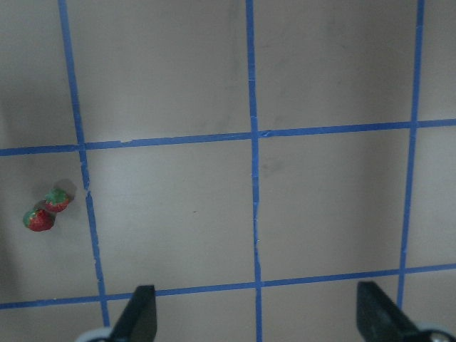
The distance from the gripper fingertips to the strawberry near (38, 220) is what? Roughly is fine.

40 cm

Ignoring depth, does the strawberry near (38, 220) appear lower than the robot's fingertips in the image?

no

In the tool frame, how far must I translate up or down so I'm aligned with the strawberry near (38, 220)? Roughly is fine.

down: 4 cm

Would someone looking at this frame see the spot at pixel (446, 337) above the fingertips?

no

